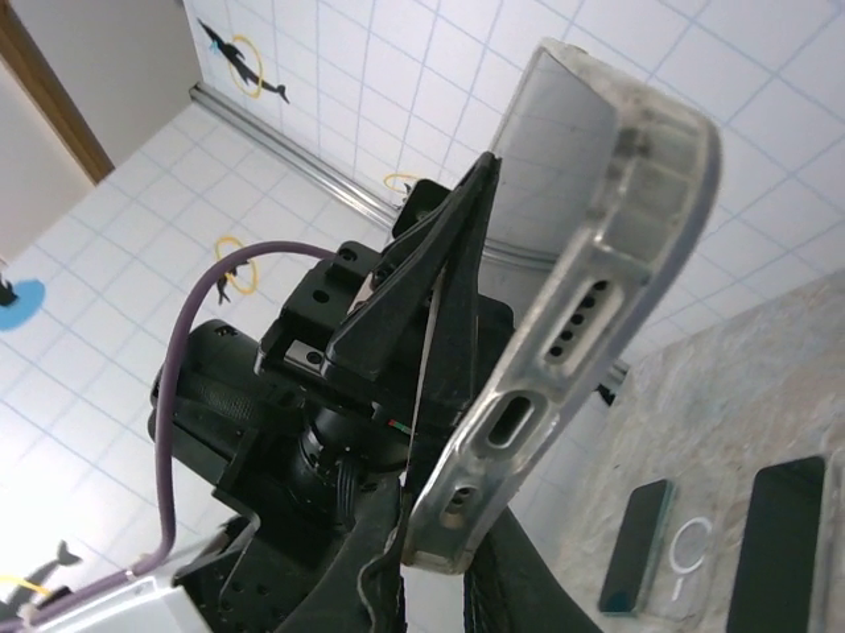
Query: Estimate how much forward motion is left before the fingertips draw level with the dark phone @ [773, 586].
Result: Depth-wise, along the approach, the dark phone @ [773, 586] lies in front of the fingers by 17.4 centimeters.
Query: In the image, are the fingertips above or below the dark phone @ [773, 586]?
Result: The fingertips appear above the dark phone @ [773, 586] in the image.
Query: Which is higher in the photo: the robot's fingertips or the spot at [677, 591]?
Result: The robot's fingertips are higher in the photo.
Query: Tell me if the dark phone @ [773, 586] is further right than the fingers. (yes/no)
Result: Yes.
